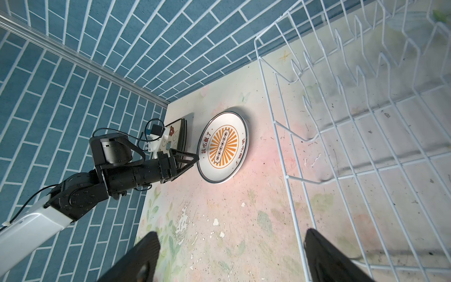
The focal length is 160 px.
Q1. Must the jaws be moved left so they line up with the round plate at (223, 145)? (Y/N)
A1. Y

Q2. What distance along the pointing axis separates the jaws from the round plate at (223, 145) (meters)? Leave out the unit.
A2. 0.371

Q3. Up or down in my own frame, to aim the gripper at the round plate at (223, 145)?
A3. down

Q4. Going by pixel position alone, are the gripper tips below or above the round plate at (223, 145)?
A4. below

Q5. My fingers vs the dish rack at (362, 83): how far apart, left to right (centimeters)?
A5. 24.4 right

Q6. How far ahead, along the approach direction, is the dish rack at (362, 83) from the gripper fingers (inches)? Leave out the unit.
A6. 9.7

